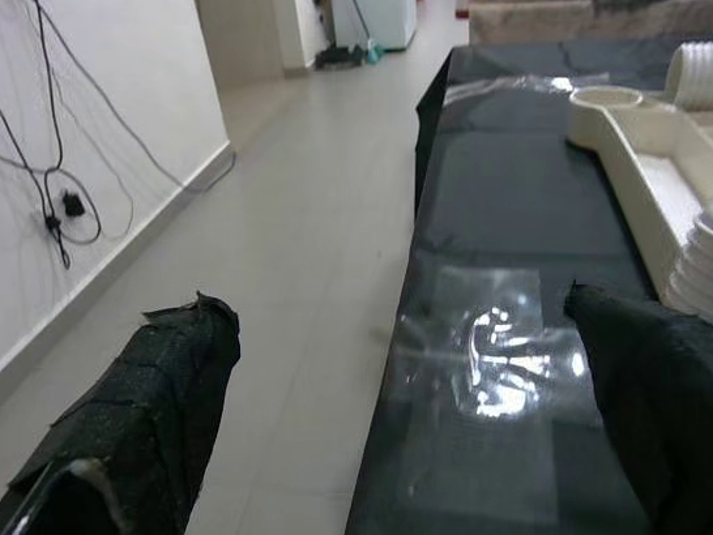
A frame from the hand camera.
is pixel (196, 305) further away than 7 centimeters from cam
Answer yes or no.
yes
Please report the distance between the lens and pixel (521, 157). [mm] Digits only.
405
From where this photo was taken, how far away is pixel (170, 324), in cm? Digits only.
8.5
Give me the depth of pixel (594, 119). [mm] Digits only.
391
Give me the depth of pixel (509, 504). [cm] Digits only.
17.4
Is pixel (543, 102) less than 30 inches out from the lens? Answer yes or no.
yes
